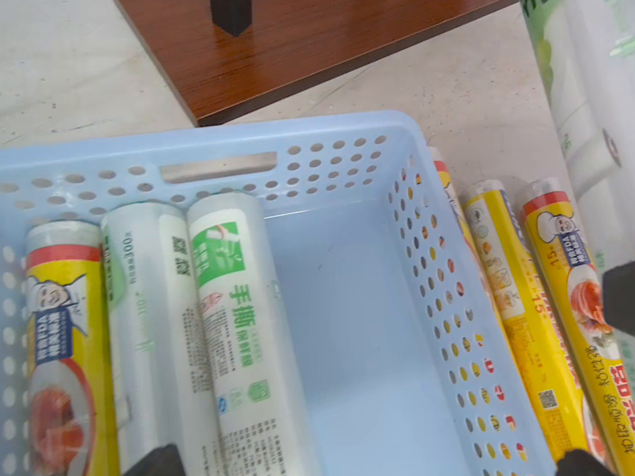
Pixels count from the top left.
**Question:** Estimate how far from the lens pixel (146, 258) is. Reply in plain English.
**Answer:** About 238 mm.

**Question:** Estimate how far from the lens pixel (19, 264) is. Reply in plain English.
**Answer:** About 249 mm.

**Question:** Estimate how far from the lens pixel (101, 1) is. Reply in plain English.
**Answer:** About 378 mm.

**Question:** Estimate how far from the lens pixel (519, 321) is. Reply in plain English.
**Answer:** About 258 mm.

**Question:** Estimate how far from the lens pixel (109, 356) is. Reply in plain English.
**Answer:** About 232 mm.

**Question:** Estimate how far from the lens pixel (314, 409) is. Reply in plain English.
**Answer:** About 256 mm.

**Question:** how far away is pixel (249, 386) from the camera in this shot
Reply in plain English.
**Answer:** Maybe 214 mm.

**Question:** Pixel (109, 356) and pixel (249, 386): distance? Reply in plain English.
**Answer:** Around 81 mm.

